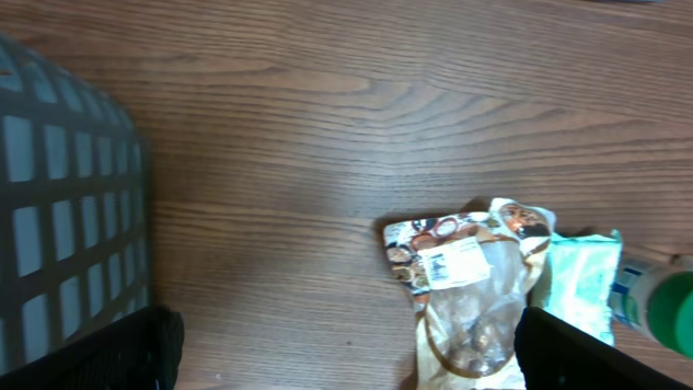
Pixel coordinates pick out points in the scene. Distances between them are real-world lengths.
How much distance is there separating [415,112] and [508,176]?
108 millimetres

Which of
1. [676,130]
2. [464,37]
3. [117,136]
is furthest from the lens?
[676,130]

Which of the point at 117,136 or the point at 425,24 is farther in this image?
the point at 425,24

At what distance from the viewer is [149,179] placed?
0.979 ft

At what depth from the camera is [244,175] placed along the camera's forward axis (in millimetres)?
308

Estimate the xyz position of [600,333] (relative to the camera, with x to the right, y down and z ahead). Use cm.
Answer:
(23.6, 12.9, 32.5)

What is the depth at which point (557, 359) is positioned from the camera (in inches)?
3.00

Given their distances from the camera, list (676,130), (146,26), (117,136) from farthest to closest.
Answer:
(676,130) > (146,26) > (117,136)

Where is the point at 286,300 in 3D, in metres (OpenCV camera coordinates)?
(-0.054, 0.095, 0.320)

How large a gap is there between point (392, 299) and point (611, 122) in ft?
0.891

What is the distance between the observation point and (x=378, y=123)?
0.316 metres

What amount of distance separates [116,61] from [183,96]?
59 mm

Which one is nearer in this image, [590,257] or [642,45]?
[590,257]

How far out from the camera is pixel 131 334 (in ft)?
0.258

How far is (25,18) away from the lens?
0.924ft

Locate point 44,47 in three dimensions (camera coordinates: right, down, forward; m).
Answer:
(-0.243, -0.119, 0.285)

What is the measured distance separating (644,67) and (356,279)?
34.3 cm

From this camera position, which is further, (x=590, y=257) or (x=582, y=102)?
(x=582, y=102)

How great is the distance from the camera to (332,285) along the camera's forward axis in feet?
1.062

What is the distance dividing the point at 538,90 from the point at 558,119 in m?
0.035

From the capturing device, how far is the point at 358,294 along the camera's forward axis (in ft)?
1.072

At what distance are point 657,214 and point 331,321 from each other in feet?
1.121

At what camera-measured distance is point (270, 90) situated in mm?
305
